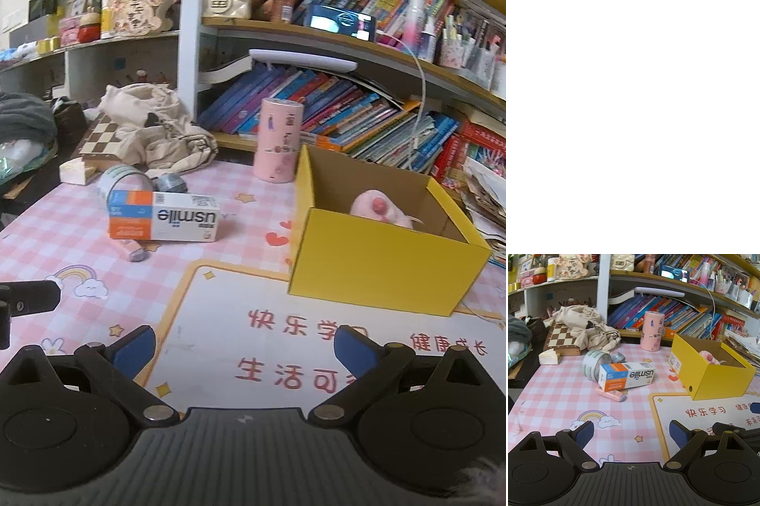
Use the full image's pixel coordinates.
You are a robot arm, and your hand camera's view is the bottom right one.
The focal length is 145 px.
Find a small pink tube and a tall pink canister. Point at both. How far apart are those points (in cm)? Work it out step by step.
Small pink tube: at (611, 394), depth ~ 34.6 cm
Tall pink canister: at (652, 330), depth ~ 54.9 cm
Difference in the image plane ~ 27.8 cm
Depth difference = 54.9 - 34.6 = 20.3 cm
Straight-line distance = sqrt(difference in the image plane**2 + depth difference**2) = sqrt(27.8**2 + 20.3**2) = 34.4 cm
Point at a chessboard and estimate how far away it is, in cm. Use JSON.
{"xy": [562, 337], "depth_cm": 48.9}
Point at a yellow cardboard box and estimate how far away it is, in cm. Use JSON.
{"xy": [719, 378], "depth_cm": 34.2}
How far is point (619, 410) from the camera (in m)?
0.33
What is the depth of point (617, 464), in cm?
6.0
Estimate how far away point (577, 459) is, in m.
0.06
